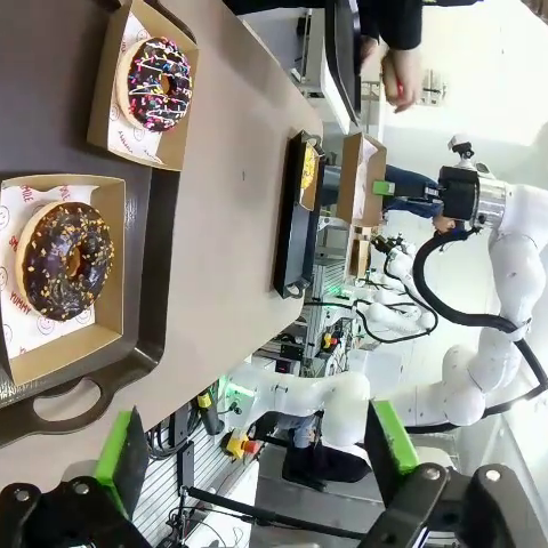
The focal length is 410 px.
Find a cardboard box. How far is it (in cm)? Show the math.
Location: (359, 206)
Edges: (358, 225), (365, 135)
Apparent size = √((365 − 358)² + (225 − 135)²) = 90 px
Physical size ≈ 14.7 cm
Distance = focal length × physical size / apparent size = 410 × 14.7 / 90 = 67.0 cm
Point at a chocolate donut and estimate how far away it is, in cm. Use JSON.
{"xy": [65, 251], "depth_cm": 27.0}
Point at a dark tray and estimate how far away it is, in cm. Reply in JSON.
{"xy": [16, 91], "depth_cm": 24.1}
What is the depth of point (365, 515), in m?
3.48
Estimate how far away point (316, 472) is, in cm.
292.7
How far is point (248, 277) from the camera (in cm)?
76.8
